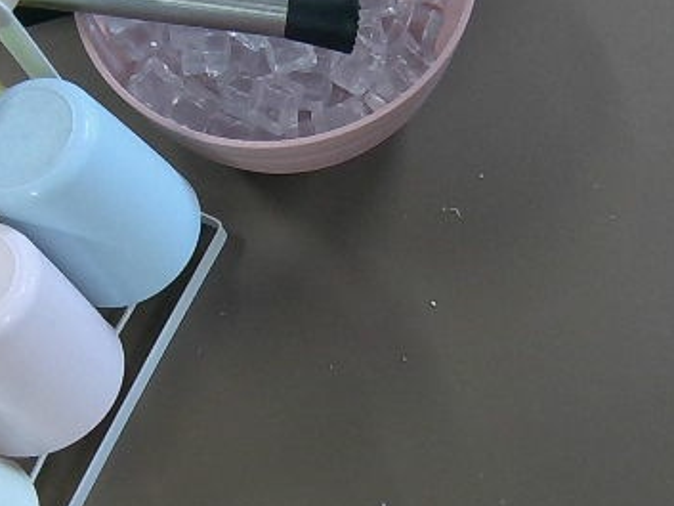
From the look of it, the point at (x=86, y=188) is 34.6cm from the camera.
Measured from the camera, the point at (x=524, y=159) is 50.4cm away.
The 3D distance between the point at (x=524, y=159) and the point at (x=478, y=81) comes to 5.6cm.
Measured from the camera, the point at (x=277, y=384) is 46.7cm away.
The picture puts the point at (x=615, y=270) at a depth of 47.5cm.
